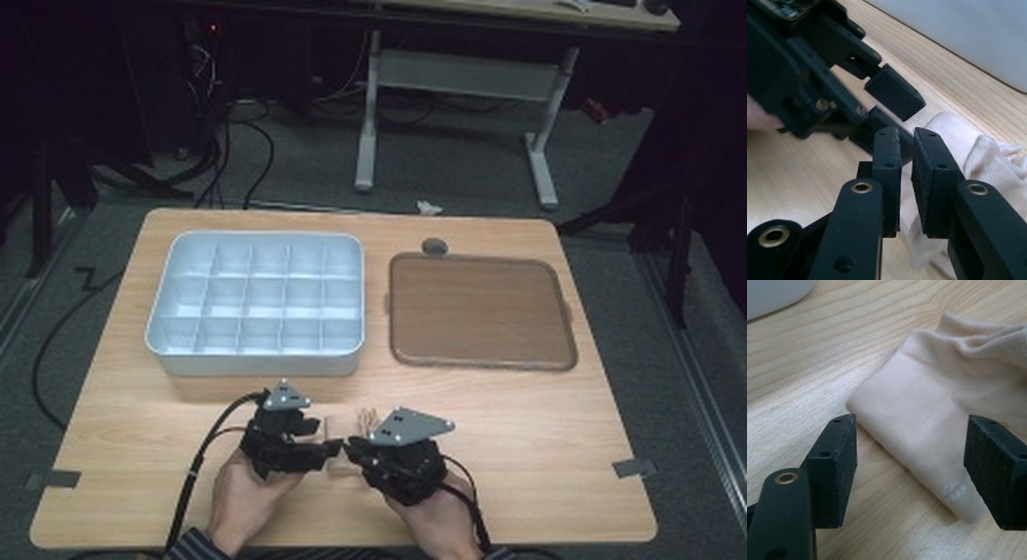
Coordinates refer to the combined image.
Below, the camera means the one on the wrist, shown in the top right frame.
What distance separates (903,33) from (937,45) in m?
0.040

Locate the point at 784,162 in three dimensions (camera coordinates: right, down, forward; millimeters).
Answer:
(-75, 17, 187)

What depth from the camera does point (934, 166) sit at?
0.233 ft

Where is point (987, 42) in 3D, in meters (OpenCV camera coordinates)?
(0.079, -0.076, 0.198)

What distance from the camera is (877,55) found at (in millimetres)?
166

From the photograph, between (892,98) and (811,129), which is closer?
(811,129)

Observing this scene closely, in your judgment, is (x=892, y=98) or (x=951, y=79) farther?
(x=951, y=79)

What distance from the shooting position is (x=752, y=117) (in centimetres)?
13.4

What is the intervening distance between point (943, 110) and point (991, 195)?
146 millimetres

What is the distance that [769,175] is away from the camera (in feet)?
0.595

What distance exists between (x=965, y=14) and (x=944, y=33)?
3.3 centimetres

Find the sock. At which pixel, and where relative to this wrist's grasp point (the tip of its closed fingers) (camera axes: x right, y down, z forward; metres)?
(998, 160), offset (0.051, 0.004, 0.022)

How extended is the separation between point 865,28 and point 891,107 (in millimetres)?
135

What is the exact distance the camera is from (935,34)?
240 millimetres

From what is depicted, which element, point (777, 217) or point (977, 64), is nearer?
point (777, 217)

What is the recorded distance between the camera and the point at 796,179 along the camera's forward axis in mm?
178

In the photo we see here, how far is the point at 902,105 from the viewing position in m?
0.181

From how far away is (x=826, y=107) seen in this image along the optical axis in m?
0.105
